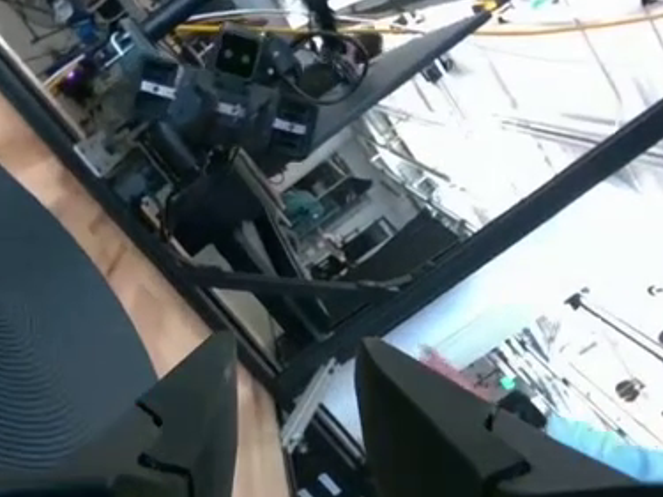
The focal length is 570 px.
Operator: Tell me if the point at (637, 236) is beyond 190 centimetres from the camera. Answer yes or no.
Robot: yes
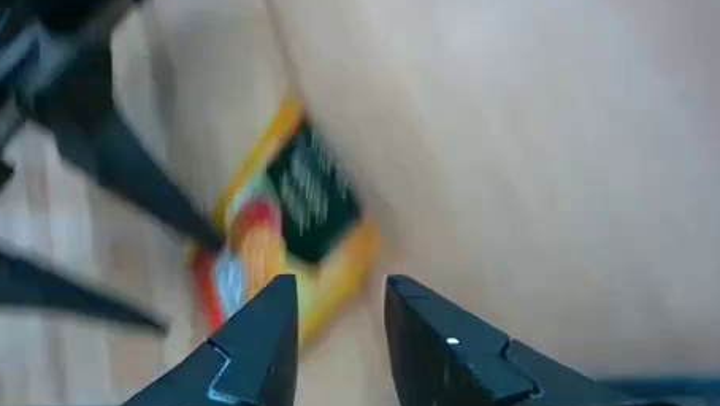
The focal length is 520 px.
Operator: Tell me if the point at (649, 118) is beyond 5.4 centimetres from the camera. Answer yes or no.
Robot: yes
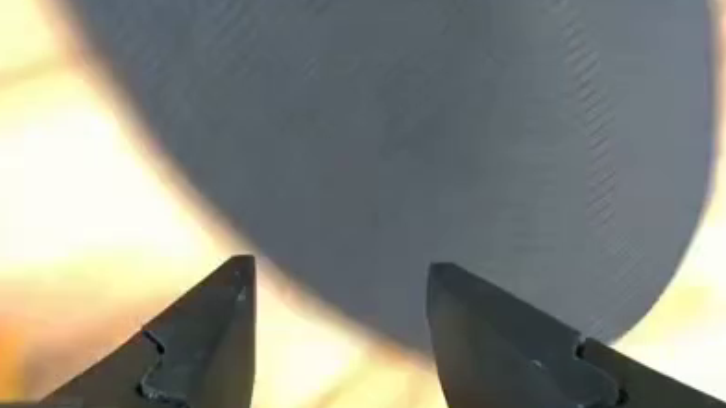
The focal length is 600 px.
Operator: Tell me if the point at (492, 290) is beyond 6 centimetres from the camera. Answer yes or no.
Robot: yes
